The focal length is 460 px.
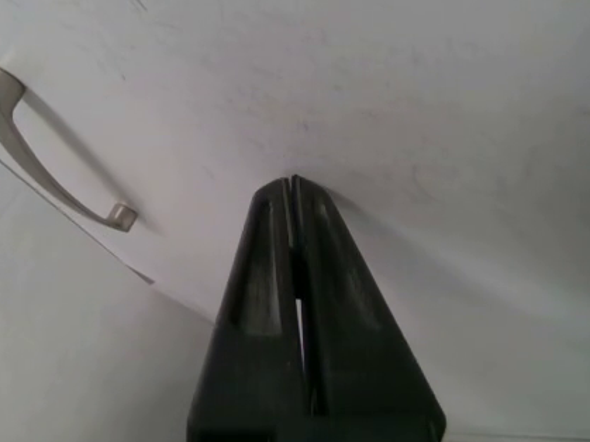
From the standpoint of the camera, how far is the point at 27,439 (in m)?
0.80

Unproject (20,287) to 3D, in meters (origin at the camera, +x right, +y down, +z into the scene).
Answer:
(-0.568, 0.139, 0.911)

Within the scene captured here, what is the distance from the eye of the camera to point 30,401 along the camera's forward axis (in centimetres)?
82.3

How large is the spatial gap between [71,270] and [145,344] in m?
0.24

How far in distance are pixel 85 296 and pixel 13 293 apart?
0.17 metres

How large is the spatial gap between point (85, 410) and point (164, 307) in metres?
0.23

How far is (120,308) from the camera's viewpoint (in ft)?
2.81

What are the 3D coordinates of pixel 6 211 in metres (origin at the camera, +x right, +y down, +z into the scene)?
(-0.656, -0.021, 0.997)

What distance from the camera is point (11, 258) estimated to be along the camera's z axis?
3.096 feet

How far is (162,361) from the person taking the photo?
2.666 feet

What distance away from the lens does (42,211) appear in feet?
3.22

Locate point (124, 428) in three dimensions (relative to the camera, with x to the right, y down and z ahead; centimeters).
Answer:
(-29.7, 36.2, 78.1)

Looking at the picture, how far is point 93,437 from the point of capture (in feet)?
2.58

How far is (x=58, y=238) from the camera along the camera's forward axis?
3.121 feet

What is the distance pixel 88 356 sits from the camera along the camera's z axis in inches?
32.85
